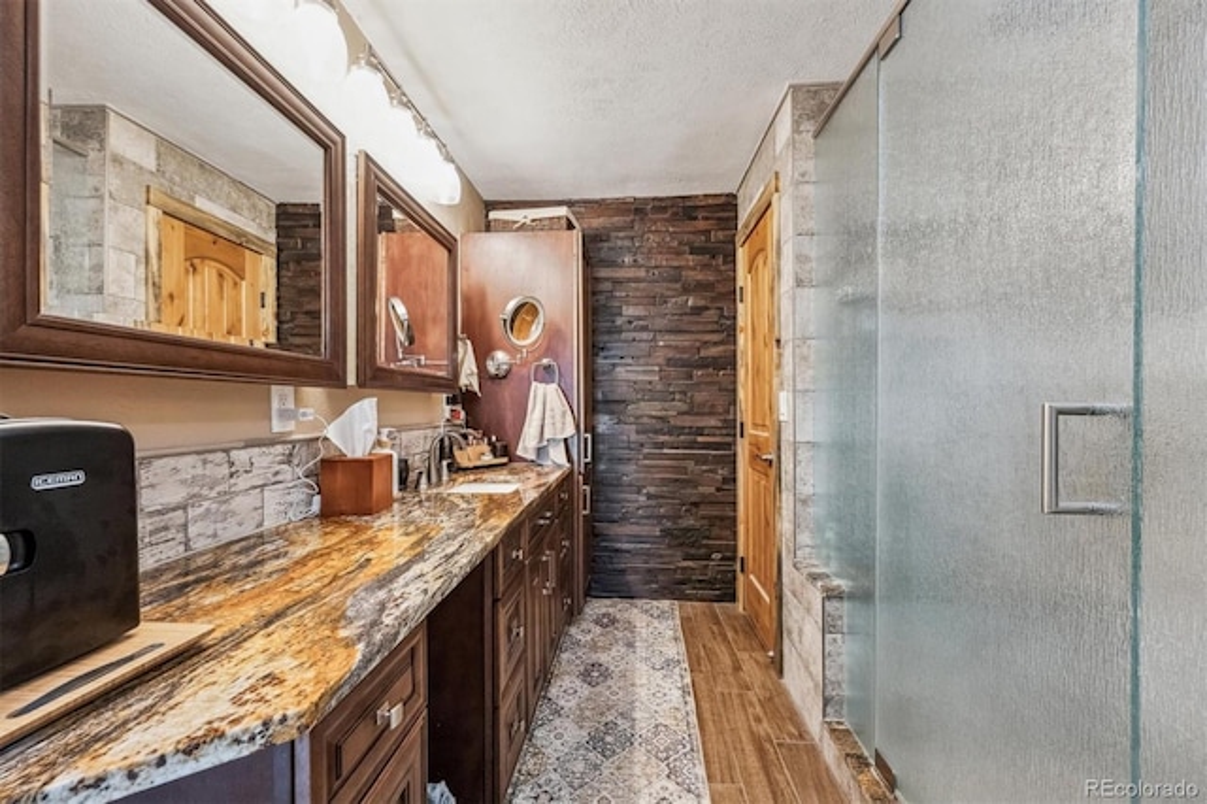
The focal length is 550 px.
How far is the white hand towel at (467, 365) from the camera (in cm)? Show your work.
Edge pixels: (464, 335), (466, 392)
True span ≈ 28.6 cm
Span in the image = sqrt((466 - 464)^2 + (392 - 335)^2) = 57 px
Depth = focal length * true span / span in the image = 550 * 28.6 / 57 = 276.0 cm
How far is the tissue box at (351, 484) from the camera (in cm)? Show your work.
Edge pixels: (318, 484), (393, 484)
True span ≈ 20.8 cm
Span in the image = 393 - 318 = 75 px
Depth = focal length * true span / span in the image = 550 * 20.8 / 75 = 152.5 cm
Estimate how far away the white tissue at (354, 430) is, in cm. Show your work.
Edge pixels: (360, 399), (360, 456)
True span ≈ 16.3 cm
Span in the image = 456 - 399 = 57 px
Depth = focal length * true span / span in the image = 550 * 16.3 / 57 = 157.3 cm
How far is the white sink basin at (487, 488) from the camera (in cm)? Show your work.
Edge pixels: (448, 488), (519, 488)
True span ≈ 27.2 cm
Span in the image = 519 - 448 = 71 px
Depth = focal length * true span / span in the image = 550 * 27.2 / 71 = 210.7 cm
